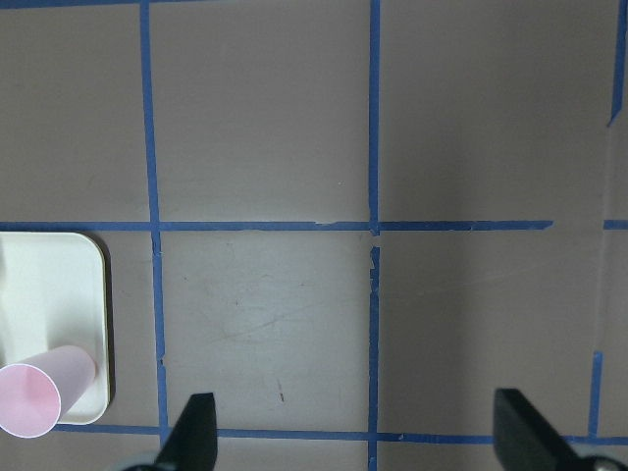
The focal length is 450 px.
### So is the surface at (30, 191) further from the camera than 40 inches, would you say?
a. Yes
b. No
b

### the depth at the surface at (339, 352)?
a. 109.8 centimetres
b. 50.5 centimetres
b

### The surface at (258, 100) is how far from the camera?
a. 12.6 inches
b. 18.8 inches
b

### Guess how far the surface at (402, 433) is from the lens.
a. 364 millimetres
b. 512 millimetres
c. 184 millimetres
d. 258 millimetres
b

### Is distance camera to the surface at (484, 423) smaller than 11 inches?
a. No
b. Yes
a

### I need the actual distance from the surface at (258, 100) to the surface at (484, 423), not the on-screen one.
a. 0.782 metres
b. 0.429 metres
b

